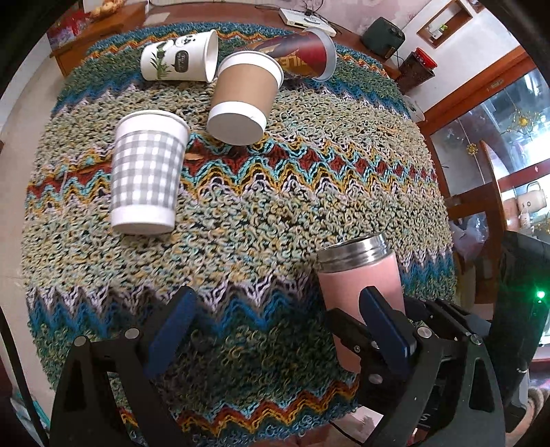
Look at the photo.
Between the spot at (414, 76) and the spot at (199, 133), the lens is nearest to the spot at (199, 133).
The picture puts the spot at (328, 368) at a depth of 18.8 cm.
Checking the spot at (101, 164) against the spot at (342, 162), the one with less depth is the spot at (101, 164).
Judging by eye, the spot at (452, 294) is 27.1 cm from the camera.
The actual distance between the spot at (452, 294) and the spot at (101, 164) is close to 54.8 cm.
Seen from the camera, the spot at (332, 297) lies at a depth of 14.0 cm.
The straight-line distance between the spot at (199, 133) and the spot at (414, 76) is 173.4 cm.
